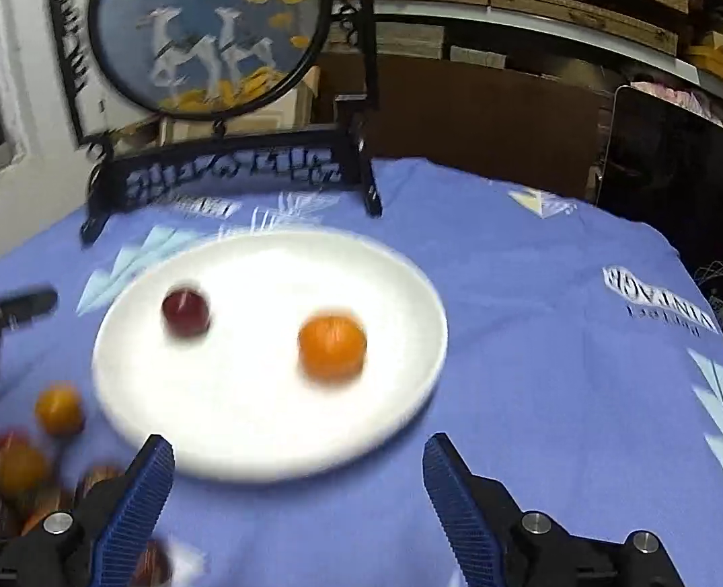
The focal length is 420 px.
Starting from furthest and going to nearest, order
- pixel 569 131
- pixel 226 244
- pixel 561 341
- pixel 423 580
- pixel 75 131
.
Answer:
pixel 569 131 > pixel 75 131 > pixel 226 244 > pixel 561 341 > pixel 423 580

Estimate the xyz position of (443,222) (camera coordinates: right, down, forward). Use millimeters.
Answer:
(99, -85, 487)

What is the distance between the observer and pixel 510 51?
977 mm

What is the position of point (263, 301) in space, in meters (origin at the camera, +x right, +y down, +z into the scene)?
(-0.083, 0.007, 0.344)

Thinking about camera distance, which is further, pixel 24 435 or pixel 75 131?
pixel 75 131

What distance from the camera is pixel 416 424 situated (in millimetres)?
256

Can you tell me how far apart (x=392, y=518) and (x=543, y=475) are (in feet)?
0.326

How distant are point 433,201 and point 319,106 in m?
0.850

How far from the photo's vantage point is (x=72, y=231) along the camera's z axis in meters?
0.480

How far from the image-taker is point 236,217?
49.1cm

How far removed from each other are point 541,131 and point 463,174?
56.4cm

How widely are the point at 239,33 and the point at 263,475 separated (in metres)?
0.471

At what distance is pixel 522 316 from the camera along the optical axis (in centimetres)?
34.0

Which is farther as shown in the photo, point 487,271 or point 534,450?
point 487,271

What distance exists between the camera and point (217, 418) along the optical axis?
24.6 cm

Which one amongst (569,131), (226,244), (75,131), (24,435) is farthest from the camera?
(569,131)

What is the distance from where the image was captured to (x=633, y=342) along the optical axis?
12.32 inches

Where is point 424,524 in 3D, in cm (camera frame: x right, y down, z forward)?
(3.9, 12.5, 20.0)

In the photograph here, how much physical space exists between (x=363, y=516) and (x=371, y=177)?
399 millimetres

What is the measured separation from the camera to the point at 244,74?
0.442m

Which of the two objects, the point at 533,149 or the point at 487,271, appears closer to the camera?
the point at 487,271

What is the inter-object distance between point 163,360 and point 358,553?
0.653 ft

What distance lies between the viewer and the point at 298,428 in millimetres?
244
